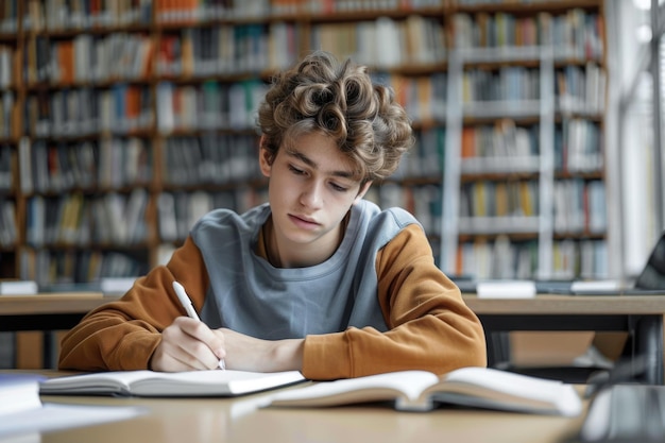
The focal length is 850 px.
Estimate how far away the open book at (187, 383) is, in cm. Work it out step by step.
Edge pixels: (40, 383), (296, 383)
Physical size ≈ 31.9 cm
Size in the image = 296 − 40 = 256 px
Depth = focal length × physical size / size in the image = 850 × 31.9 / 256 = 105.9 cm
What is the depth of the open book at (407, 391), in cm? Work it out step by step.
Edge pixels: (276, 395), (581, 405)
Physical size ≈ 32.6 cm
Size in the image = √((581 − 276)² + (405 − 395)²) = 305 px
Depth = focal length × physical size / size in the image = 850 × 32.6 / 305 = 90.9 cm
